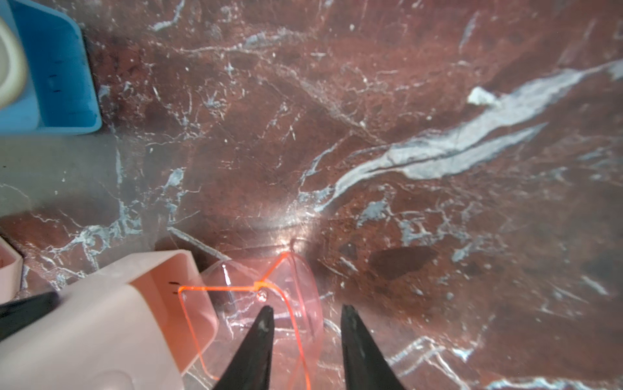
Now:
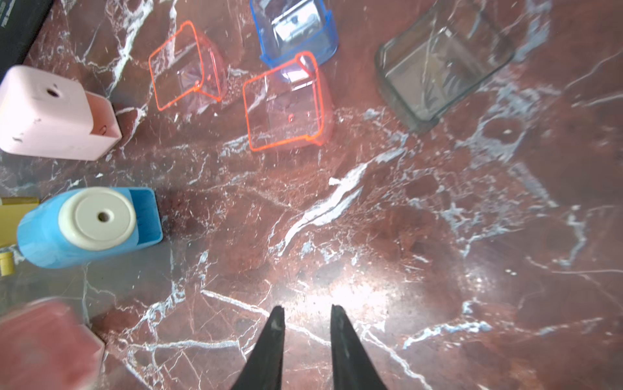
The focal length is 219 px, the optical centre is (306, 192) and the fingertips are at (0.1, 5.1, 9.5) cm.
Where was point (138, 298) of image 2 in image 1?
[65, 210]
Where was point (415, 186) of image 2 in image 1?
out of view
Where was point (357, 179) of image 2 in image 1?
[540, 105]
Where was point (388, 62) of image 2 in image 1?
out of view
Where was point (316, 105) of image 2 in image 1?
out of view
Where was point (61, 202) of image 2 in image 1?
out of view
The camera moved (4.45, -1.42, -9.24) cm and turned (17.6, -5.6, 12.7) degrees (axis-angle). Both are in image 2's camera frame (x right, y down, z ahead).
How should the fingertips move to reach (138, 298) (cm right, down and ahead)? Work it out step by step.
Match in image 1: (65, 210)
Lens distortion: small
Corrected for the turn = (65, 210) rotated by (-17.6, 5.6, -12.7) degrees = (102, 329)
Shift in x = 102 - 138 = -36 px
Pixels from centre = 102 - 306 = -204 px
Depth = (focal length · move right - pixels from centre · move ahead) / shift = (219 · 4.45 - (-204) · (-9.24)) / (-36) = (974.55 - 1884.96) / (-36) = -910.41 / (-36) = 25.3 cm
Right of the camera ≈ -19.5 cm
Down from the camera ≈ 11.5 cm
Offset = (right, down, depth) - fingertips = (-19.5, 11.5, 25.3) - (0.1, 5.1, 9.5) = (-19.6, 6.4, 15.8) cm
Between the fingers? no
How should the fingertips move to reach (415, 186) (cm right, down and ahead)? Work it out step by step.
Match in image 1: out of view, so can't triangulate
Depth ≈ 15.5 cm
Right of the camera = (x - centre x) · depth / focal length = (415 - 306) · 15.5 / 219 = 7.7 cm
Down from the camera = (y - centre y) · depth / focal length = (186 - 192) · 15.5 / 219 = -0.4 cm
Offset = (right, down, depth) - fingertips = (7.7, -0.4, 15.5) - (0.1, 5.1, 9.5) = (7.6, -5.5, 6.0) cm
Between the fingers? no
